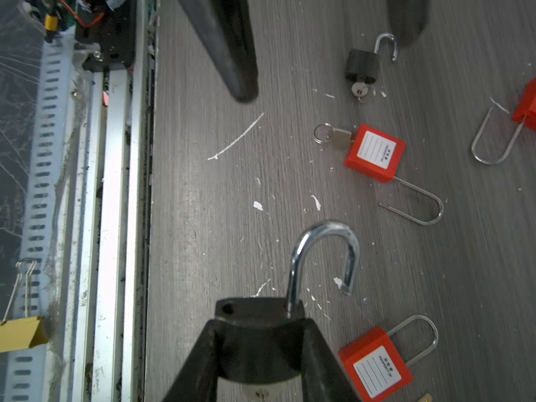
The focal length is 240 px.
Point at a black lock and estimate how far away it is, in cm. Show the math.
Pixel: (364, 61)
Endpoints: (346, 64), (379, 69)
Apparent size = √((379 − 346)² + (69 − 64)²) = 33 px
Actual size ≈ 3.5 cm
Depth = focal length × actual size ÷ apparent size = 240 × 3.5 ÷ 33 = 25.5 cm
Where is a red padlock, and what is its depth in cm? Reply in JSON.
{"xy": [376, 367], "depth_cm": 20.2}
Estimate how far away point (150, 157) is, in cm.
27.3
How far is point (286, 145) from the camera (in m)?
0.26
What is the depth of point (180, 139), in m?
0.27
